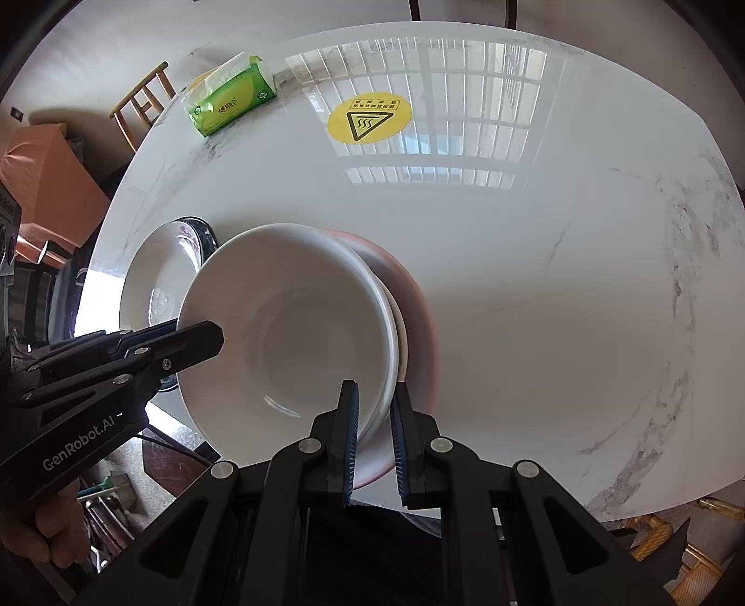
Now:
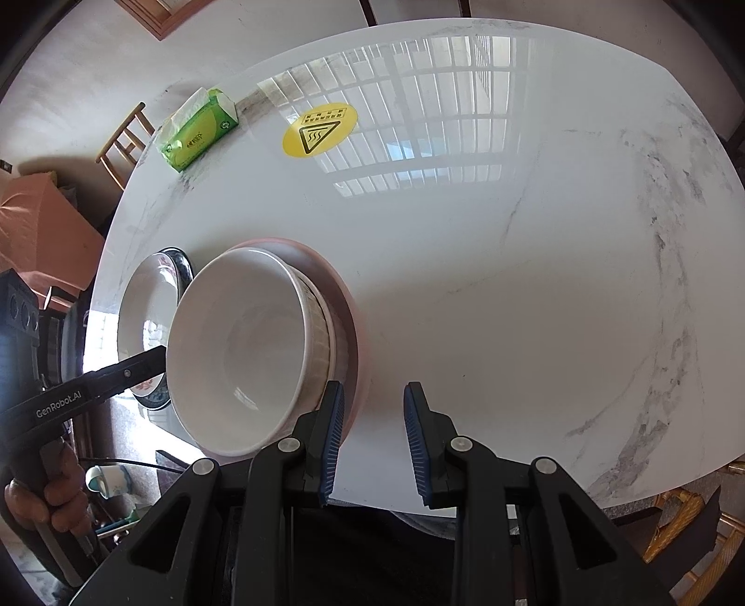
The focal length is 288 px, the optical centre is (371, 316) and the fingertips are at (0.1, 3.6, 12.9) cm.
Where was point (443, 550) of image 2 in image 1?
[437, 551]
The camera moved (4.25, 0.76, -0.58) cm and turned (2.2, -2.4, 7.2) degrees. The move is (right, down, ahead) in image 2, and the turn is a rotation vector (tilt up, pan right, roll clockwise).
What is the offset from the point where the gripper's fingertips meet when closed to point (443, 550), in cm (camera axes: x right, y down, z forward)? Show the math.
In image 1: (437, 551)
Lens distortion: too large to triangulate
Depth ≈ 20.6 cm
Right of the camera ≈ 7.2 cm
Down from the camera ≈ 22.9 cm
Offset = (right, down, depth) - fingertips = (7.2, 22.9, 20.6) - (0.1, 3.6, 12.9) = (7.1, 19.3, 7.7) cm
Between the fingers? no
